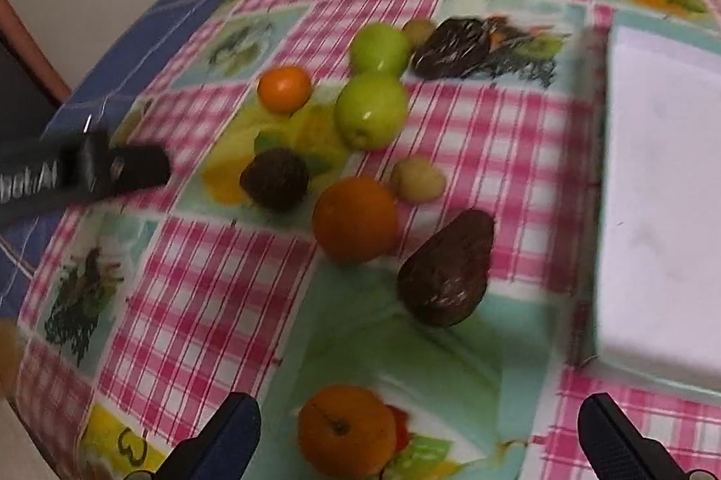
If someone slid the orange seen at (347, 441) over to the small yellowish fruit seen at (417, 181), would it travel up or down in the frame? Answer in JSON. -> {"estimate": "up"}
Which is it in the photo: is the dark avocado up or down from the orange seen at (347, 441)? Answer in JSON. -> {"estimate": "up"}
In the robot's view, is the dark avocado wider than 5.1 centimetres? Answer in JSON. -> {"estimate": false}
